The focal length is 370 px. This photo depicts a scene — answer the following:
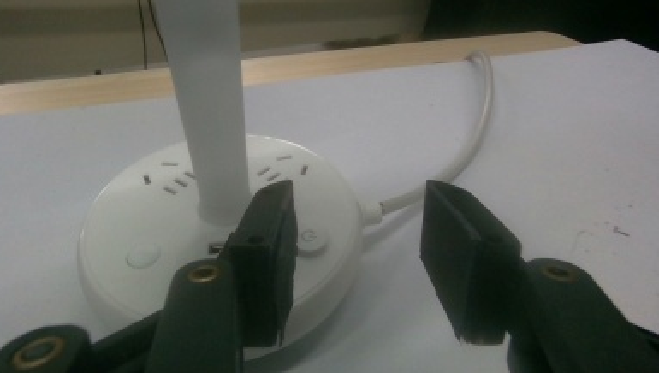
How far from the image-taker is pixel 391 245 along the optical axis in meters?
0.19

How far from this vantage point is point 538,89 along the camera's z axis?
1.121ft

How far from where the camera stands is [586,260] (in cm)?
19.0

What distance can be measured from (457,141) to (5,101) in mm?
356

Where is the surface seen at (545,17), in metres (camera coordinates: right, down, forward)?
(0.564, -0.442, 0.976)

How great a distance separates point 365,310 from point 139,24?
4.245 feet

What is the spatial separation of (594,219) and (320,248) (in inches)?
6.71

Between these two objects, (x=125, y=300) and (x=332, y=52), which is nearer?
(x=125, y=300)

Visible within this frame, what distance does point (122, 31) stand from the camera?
1137 mm

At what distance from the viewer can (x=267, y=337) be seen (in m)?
0.08

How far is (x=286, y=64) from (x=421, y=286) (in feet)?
0.95

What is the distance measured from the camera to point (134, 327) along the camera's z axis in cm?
6.7

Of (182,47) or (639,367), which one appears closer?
(639,367)

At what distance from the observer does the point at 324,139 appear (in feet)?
0.82

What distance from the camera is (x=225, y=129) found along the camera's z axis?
0.413 feet

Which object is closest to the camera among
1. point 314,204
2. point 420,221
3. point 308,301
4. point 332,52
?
point 308,301

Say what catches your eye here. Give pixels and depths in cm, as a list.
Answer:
- small round button (308, 238): 14.6 cm

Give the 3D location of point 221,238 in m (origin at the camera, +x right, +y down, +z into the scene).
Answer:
(-0.042, 0.020, 0.144)
